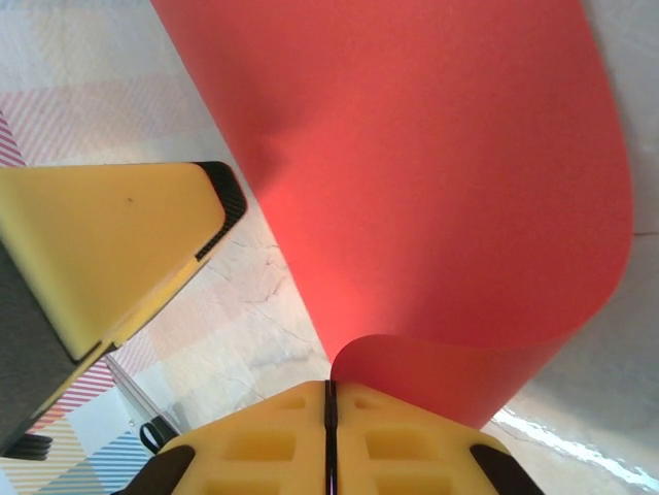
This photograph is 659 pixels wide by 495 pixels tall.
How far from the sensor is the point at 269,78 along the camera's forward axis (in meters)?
0.108

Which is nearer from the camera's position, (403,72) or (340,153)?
(403,72)

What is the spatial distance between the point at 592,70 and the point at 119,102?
0.198m

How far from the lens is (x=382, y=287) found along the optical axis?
0.348 feet

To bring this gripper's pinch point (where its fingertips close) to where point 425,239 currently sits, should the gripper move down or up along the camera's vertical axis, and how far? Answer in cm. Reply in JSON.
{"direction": "up", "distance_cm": 3.7}

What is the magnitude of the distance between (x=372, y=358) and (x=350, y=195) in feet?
0.152

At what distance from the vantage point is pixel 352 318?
121 millimetres

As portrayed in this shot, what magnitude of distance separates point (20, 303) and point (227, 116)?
0.276 feet

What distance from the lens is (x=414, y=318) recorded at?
0.333 ft

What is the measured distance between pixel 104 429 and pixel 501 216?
734mm

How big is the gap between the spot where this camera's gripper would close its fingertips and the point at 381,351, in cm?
2.5

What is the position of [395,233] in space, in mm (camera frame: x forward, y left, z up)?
(96, -17, 4)

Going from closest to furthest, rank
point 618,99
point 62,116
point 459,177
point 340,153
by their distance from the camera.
1. point 618,99
2. point 459,177
3. point 340,153
4. point 62,116

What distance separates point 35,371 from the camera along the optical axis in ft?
0.222

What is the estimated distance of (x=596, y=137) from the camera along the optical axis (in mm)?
61

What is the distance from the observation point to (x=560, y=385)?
8.3cm

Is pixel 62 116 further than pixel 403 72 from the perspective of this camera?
Yes

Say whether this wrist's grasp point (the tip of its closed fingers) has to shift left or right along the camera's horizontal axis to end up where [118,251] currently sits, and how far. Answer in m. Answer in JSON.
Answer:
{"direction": "left", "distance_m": 0.039}

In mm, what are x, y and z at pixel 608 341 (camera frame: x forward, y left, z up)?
(73, -52, -17)

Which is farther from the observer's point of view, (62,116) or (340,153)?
(62,116)

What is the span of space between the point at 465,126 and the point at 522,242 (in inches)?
0.94

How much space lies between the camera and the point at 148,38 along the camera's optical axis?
150 mm

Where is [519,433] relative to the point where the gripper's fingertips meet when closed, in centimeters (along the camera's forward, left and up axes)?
(0.3, -4.5, -0.9)

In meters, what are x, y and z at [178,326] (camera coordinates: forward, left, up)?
(0.264, 0.096, -0.051)

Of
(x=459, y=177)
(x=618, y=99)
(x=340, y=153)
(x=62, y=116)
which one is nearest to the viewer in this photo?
(x=618, y=99)

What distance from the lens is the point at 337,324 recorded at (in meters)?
0.128
